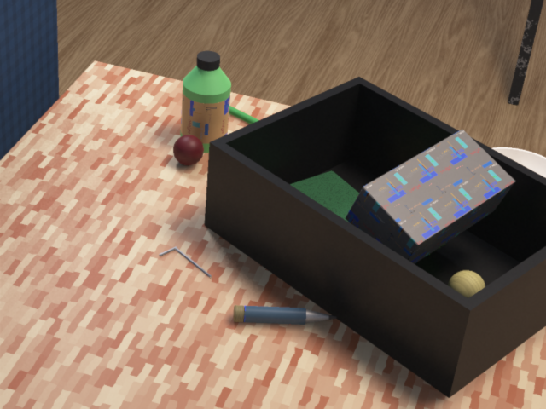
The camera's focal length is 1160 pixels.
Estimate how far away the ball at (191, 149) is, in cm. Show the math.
Physical size: about 3.8 cm
Opposite edges: (173, 149), (203, 149)
Size in the image = 203 - 173 = 30 px
Distance from the camera = focal length * physical size / size in the image = 1160 * 3.8 / 30 = 146.9 cm
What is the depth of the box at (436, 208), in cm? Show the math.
Physical size: about 10.2 cm
Opposite edges: (405, 162), (454, 236)
Size in the image = sqrt((454 - 405)^2 + (236 - 162)^2) = 89 px
Distance from the camera = focal length * physical size / size in the image = 1160 * 10.2 / 89 = 132.9 cm
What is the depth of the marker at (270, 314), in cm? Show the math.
Physical size: about 11.3 cm
Opposite edges: (234, 313), (336, 317)
Size in the image = sqrt((336 - 234)^2 + (317 - 313)^2) = 102 px
Distance from the camera = focal length * physical size / size in the image = 1160 * 11.3 / 102 = 128.5 cm
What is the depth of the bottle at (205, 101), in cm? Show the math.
Physical size: about 12.7 cm
Opposite edges: (203, 146), (208, 51)
Size in the image = sqrt((208 - 203)^2 + (146 - 51)^2) = 95 px
Distance from the camera = focal length * physical size / size in the image = 1160 * 12.7 / 95 = 155.1 cm
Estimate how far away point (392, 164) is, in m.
1.496
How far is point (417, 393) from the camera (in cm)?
120.6
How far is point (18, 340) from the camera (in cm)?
121.9
